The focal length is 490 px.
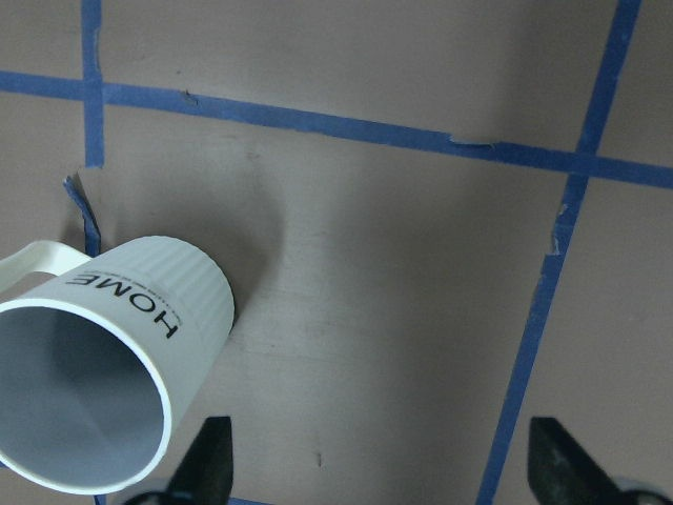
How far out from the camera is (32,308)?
0.672 ft

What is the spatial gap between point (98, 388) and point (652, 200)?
0.943ft

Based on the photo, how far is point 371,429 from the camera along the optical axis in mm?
286

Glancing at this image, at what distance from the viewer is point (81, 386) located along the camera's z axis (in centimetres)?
23.6

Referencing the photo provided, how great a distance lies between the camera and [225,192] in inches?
9.86

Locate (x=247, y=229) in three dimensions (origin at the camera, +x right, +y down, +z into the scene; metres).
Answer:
(-0.048, -0.013, 0.256)

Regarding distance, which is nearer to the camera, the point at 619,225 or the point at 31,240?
the point at 619,225

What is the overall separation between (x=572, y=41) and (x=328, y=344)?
19.1 centimetres

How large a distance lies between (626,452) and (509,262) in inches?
5.41

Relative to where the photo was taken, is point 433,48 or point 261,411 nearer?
point 433,48

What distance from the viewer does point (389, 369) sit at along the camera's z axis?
273 mm

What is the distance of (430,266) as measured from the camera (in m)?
0.254

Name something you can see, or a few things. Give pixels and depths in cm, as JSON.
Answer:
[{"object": "cup", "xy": [104, 368], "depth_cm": 25.3}]

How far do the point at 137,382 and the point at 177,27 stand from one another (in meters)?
0.178

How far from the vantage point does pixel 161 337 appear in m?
0.183

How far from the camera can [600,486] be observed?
0.110m

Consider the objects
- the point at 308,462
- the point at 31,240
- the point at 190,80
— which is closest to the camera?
the point at 190,80

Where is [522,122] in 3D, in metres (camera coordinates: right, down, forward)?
(0.086, -0.062, 0.230)
